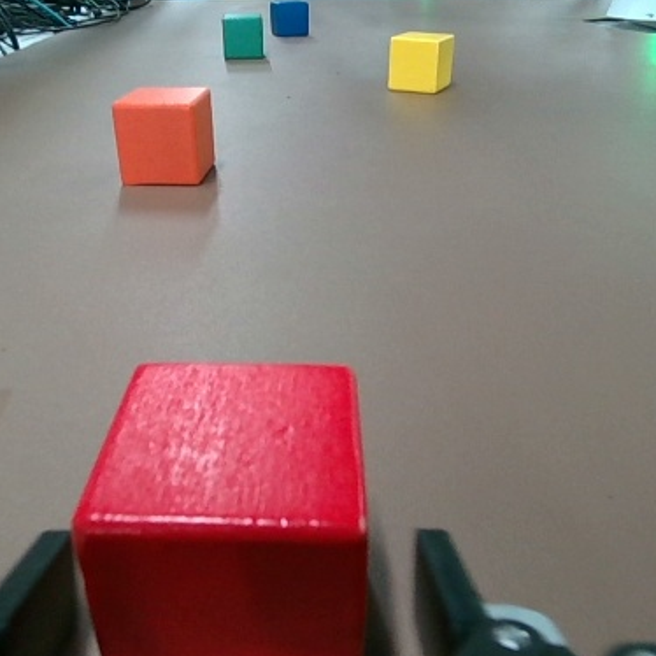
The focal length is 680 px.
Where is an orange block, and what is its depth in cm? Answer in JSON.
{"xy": [162, 123], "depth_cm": 39.8}
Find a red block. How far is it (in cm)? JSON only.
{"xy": [220, 518], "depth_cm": 11.4}
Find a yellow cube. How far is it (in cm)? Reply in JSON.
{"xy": [418, 53], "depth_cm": 64.0}
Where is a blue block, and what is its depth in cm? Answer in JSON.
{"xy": [286, 13], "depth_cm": 105.2}
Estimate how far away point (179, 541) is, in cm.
11.3
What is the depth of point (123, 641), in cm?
12.3
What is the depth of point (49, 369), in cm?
24.0
